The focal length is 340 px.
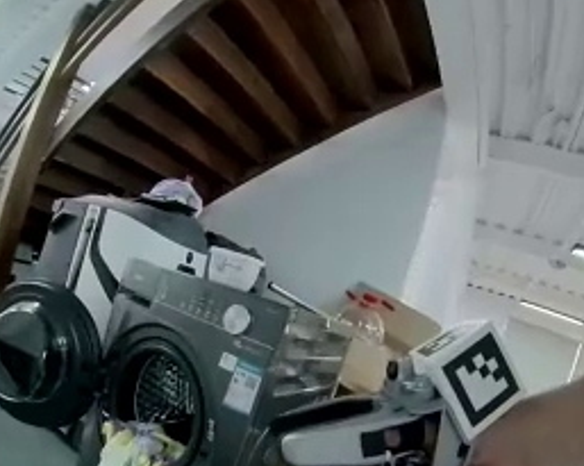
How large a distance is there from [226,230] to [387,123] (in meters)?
1.365

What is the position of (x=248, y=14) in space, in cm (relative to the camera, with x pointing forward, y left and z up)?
(158.6, 16.9, 105.0)

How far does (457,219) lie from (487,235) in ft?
6.223

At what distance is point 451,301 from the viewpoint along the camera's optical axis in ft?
9.070

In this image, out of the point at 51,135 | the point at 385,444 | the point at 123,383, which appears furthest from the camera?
the point at 51,135

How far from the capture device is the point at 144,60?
5.182ft

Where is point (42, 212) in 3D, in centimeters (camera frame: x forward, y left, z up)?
(225.2, 188.2, 25.4)

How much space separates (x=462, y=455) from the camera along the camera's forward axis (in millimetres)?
207

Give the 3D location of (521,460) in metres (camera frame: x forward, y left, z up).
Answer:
(0.215, -0.193, -0.165)

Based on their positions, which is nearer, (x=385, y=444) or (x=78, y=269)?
(x=385, y=444)

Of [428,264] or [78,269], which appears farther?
[428,264]

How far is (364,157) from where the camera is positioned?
7.739ft

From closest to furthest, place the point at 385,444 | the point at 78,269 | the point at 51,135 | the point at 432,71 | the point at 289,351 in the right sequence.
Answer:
the point at 385,444 < the point at 289,351 < the point at 78,269 < the point at 51,135 < the point at 432,71

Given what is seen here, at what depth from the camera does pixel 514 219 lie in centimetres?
372.8

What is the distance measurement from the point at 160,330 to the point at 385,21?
185.0 centimetres

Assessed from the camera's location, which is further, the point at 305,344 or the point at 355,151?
the point at 355,151

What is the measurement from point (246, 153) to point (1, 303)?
6.031 feet

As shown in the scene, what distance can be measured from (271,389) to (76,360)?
0.609 metres

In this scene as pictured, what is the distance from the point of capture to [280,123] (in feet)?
7.440

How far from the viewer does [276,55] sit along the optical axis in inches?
72.43

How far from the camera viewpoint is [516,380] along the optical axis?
22.7cm

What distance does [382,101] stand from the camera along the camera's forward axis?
7.603 feet

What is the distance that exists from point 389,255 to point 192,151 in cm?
142.3
